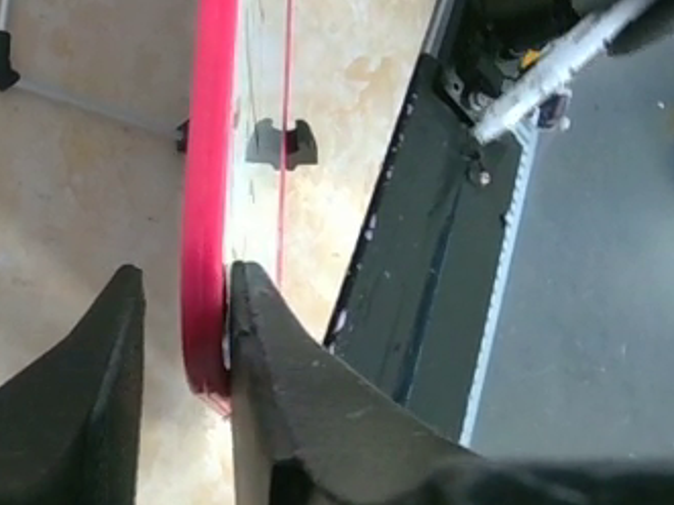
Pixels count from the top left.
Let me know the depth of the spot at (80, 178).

38.1 cm

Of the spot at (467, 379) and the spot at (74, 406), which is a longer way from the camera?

the spot at (467, 379)

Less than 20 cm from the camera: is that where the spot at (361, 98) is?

nope

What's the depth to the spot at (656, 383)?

76.5 cm

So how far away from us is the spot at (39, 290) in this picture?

35.9 cm

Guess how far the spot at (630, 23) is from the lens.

27.0 cm

